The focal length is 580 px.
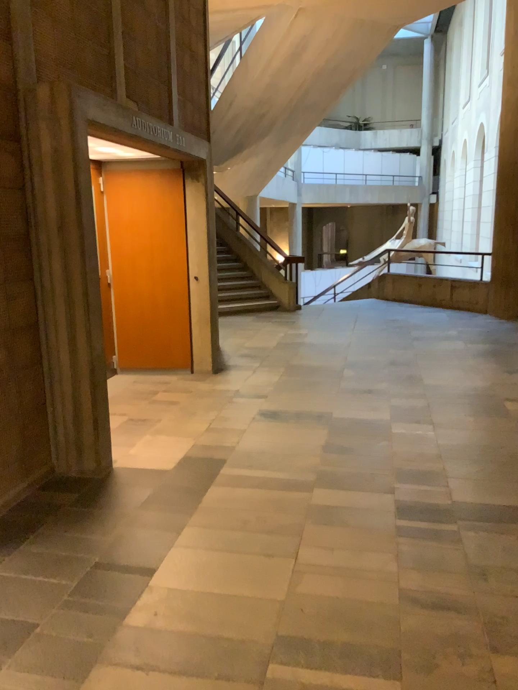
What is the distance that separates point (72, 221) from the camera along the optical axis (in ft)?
10.6

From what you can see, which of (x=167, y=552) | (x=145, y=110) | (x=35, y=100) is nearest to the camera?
(x=167, y=552)

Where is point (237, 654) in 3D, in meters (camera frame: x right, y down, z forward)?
(-0.07, 1.13, 2.04)

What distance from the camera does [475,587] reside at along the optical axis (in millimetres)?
2369

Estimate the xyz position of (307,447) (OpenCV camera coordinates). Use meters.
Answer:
(0.33, 0.73, 3.84)

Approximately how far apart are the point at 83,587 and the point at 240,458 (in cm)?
144

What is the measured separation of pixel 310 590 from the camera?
2.38 m

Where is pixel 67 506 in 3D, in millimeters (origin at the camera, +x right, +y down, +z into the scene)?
(-1032, 918, 3121)

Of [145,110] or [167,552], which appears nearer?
[167,552]

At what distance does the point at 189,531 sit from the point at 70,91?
2449mm

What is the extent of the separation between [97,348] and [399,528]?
1986mm

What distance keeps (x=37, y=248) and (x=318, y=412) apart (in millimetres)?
2383

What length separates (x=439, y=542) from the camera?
2.70 meters

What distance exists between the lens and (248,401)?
4758 mm

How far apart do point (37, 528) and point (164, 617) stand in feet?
3.28

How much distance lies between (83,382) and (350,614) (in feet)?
6.64

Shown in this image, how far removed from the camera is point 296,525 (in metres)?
2.88

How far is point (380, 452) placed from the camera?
12.2 feet

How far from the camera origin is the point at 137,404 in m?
4.82

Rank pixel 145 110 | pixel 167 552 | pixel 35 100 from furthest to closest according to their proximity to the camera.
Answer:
pixel 145 110 > pixel 35 100 > pixel 167 552

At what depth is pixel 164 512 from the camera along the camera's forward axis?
3.05 m
